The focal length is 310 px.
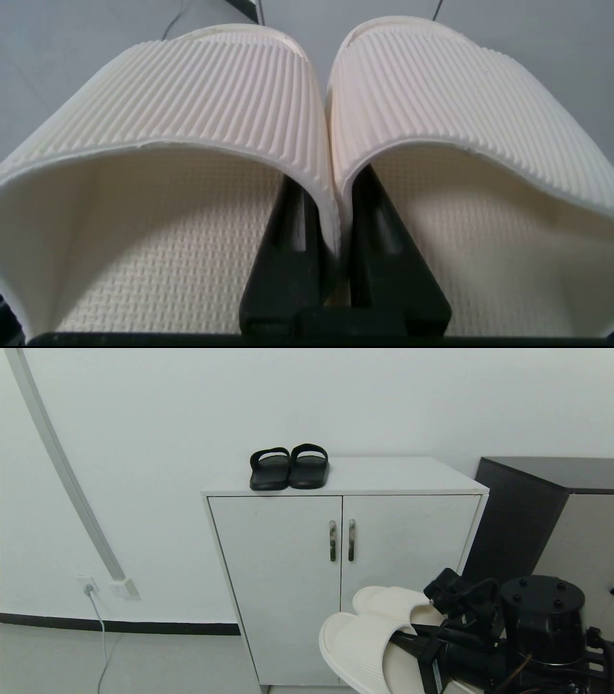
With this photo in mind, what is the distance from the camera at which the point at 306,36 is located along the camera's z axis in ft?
1.630

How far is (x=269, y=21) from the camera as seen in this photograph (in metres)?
0.543

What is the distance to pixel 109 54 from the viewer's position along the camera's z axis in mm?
1150

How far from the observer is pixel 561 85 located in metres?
0.273
